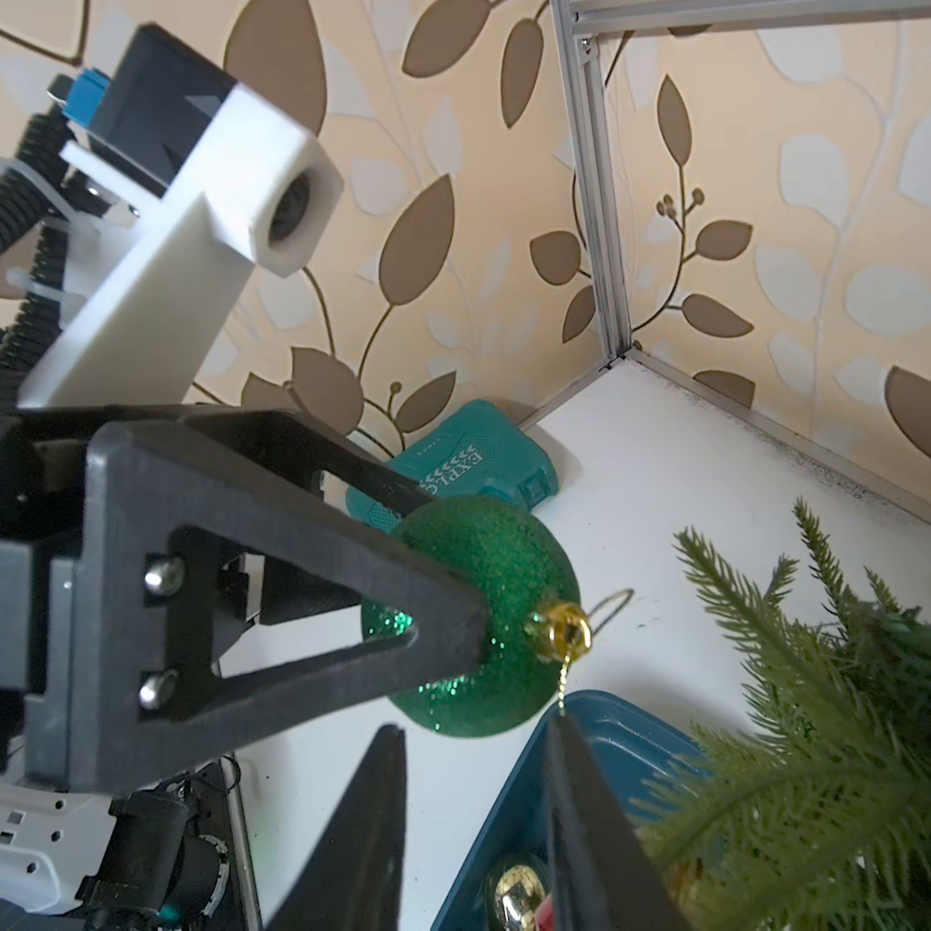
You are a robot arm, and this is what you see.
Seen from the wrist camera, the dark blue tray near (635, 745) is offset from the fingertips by 14.1 cm to the right.
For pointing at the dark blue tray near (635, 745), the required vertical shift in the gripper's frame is down.
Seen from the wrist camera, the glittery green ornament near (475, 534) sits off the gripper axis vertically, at 1.7 cm up.
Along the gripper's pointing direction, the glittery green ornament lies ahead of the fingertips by 4.0 cm.
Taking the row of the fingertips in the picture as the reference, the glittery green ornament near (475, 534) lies above it.
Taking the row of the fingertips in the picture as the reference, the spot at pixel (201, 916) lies below it.
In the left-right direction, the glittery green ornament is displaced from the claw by 0.2 cm to the right.
